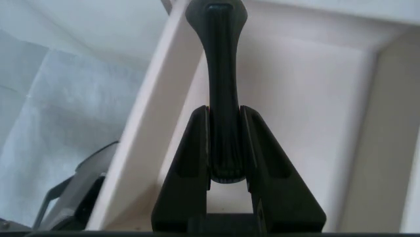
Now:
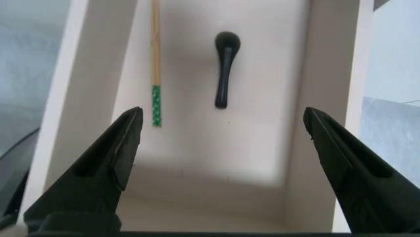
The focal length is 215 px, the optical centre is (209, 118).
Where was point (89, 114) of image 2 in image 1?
[152, 144]
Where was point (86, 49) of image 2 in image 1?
[157, 91]
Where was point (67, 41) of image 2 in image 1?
[144, 86]
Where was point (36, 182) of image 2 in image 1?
[104, 198]
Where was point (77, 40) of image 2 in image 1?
[152, 85]
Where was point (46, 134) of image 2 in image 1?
[118, 160]
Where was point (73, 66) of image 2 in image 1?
[146, 106]
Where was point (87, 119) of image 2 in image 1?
[149, 148]
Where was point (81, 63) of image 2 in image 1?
[152, 103]
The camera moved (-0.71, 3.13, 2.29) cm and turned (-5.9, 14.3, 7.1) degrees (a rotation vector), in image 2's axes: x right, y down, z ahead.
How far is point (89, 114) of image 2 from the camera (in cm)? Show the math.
Match in image 1: (152, 144)
Lens distortion: small
Without the rotation = (152, 144) rotated by (5.9, -14.3, -7.1) degrees = (93, 134)
Disparity in y = 134 - 114 = 20 px
Pixels from centre = 134 - 118 = 16 px
Depth = (focal length * move down - pixels from centre * move ahead) / disparity = (215 * 3.13 - 16 * 2.29) / 20 = (672.95 - 36.64) / 20 = 636.31 / 20 = 31.8 cm
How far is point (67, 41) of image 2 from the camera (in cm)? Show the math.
Match in image 1: (144, 86)
Lens distortion: small
Without the rotation = (144, 86) rotated by (5.9, -14.3, -7.1) degrees = (71, 71)
Disparity in y = 71 - 41 = 30 px
Pixels from centre = 71 - 118 = -47 px
Depth = (focal length * move down - pixels from centre * move ahead) / disparity = (215 * 3.13 - (-47) * 2.29) / 30 = (672.95 - (-107.63)) / 30 = 780.58 / 30 = 26.0 cm
